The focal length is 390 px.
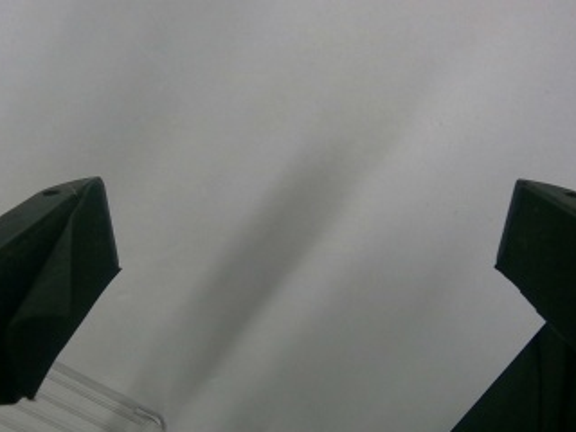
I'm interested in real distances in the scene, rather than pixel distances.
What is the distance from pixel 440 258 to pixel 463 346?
0.151ft

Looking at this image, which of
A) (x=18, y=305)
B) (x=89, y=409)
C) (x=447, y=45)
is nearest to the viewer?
(x=18, y=305)

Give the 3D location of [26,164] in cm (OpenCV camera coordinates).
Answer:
(-10.7, -2.1, 16.0)

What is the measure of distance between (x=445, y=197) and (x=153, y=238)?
0.13m

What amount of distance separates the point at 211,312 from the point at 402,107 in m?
0.12

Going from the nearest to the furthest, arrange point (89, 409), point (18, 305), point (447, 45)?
point (18, 305), point (447, 45), point (89, 409)

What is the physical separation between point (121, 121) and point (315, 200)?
0.283ft

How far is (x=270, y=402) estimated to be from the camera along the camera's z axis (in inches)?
7.28

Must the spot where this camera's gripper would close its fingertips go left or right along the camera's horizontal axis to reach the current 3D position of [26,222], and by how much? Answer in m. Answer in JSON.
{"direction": "left", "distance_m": 0.049}

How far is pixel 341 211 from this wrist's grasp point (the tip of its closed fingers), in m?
0.07

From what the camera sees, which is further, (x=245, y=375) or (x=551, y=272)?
(x=245, y=375)

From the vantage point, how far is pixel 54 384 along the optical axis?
178 millimetres

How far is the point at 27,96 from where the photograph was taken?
15.5 cm

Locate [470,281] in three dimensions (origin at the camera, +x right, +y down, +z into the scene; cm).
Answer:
(8.4, 3.0, 17.8)

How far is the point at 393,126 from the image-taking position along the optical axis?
0.16 meters

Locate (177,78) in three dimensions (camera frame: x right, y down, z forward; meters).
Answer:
(-0.044, -0.055, 0.156)

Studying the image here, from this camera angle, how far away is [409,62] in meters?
0.16

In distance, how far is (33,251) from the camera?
0.06m

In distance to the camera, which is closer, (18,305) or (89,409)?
(18,305)

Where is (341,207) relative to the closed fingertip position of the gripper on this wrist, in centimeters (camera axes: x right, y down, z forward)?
(1.8, 0.1, 6.2)

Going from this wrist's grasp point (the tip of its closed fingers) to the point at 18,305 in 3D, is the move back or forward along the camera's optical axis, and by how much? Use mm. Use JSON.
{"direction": "back", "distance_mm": 47}

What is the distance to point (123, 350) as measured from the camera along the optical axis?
177 millimetres

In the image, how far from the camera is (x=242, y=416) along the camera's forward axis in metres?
0.19

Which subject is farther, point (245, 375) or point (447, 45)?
point (245, 375)

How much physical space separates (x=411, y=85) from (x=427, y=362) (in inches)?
5.00

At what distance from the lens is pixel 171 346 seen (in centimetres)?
17.8
